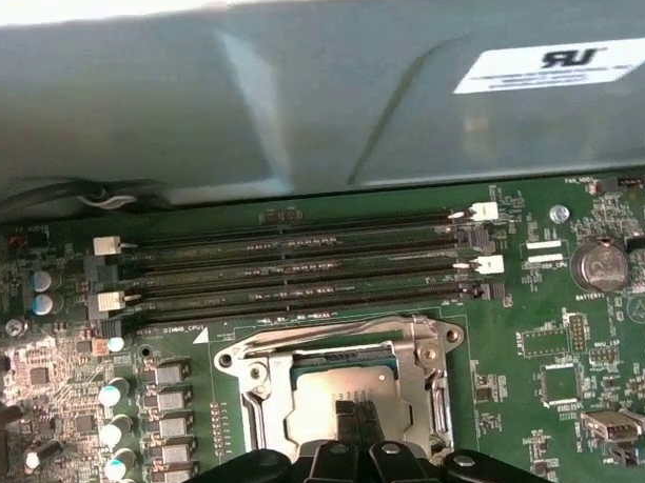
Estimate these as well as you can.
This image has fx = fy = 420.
I'd like the distance from the camera to the coin cell battery at <601, 265>. Answer: 17.1 centimeters.
Checking: how far is the spot at <91, 396> from my camera right now? Answer: 16.7 centimeters.
What is the distance between the camera and the spot at <423, 113>? Answer: 8.7 centimeters.
How much more distant from the viewpoint is the spot at <170, 390> than the spot at <67, 105>? Answer: 8.8 centimeters.
